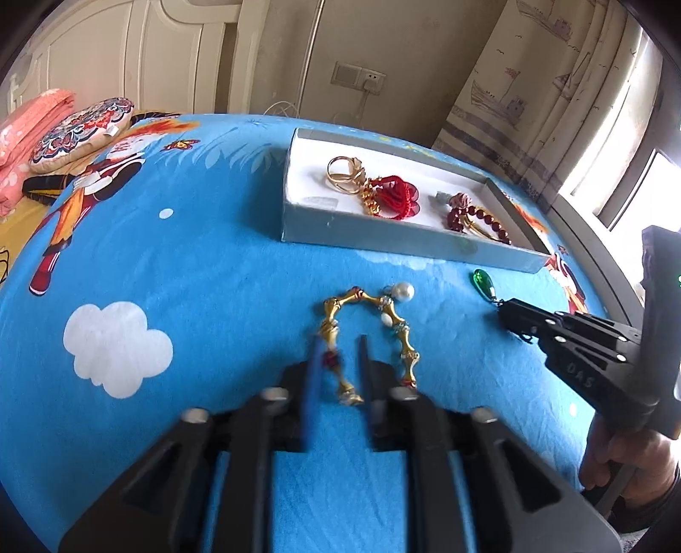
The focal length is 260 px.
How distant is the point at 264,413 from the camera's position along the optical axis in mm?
71

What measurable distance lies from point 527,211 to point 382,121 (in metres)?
0.66

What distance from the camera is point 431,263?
0.702ft

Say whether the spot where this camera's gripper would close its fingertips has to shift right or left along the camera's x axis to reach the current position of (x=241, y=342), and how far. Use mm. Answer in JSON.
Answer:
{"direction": "left", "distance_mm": 53}

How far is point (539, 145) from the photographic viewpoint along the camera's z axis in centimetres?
44.0

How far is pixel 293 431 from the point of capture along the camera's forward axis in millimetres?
70

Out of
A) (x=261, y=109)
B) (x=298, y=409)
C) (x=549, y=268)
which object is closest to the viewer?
(x=298, y=409)

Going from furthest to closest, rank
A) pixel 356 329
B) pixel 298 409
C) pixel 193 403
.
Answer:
pixel 356 329 > pixel 193 403 > pixel 298 409

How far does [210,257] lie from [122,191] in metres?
0.15

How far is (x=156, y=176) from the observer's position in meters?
0.21

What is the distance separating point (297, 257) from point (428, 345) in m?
0.11

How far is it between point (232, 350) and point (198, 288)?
0.158ft

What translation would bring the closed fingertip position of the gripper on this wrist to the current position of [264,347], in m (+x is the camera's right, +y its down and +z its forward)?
(-0.040, 0.002, 0.005)

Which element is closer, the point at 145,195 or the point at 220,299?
the point at 220,299

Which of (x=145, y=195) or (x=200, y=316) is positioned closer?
(x=200, y=316)

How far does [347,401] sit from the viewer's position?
4.68 inches

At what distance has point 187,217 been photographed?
0.600 feet

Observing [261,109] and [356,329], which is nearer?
[356,329]

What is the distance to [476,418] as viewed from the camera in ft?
0.21

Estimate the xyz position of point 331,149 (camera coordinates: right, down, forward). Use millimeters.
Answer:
(-10, -160, 292)

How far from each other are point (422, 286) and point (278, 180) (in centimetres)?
16.7

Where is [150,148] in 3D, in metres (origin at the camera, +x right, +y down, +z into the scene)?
(-0.239, -0.167, 0.235)

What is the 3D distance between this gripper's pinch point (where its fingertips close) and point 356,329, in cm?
2.7

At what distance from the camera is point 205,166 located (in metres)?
0.23

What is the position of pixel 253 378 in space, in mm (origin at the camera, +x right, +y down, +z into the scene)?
(-44, 50, 123)

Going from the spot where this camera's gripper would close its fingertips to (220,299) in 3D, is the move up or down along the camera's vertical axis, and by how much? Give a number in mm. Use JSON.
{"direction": "up", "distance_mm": 23}

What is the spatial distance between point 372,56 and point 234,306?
0.93 metres
